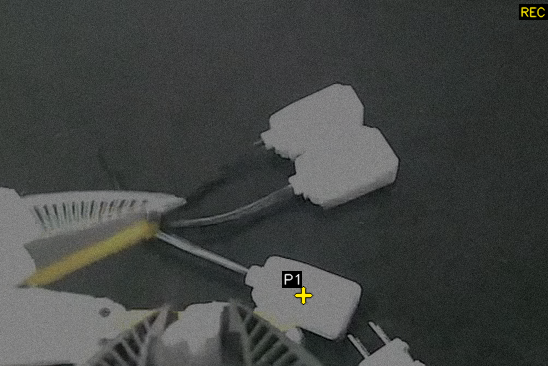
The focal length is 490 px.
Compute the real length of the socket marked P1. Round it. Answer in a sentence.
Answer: The longest visible dimension of the socket marked P1 is 0.06 m.
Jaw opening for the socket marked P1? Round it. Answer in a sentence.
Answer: Edge to edge, the socket marked P1 spans 0.03 m.
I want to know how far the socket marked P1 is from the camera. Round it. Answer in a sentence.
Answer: The distance from the camera to the socket marked P1 is 0.26 m.
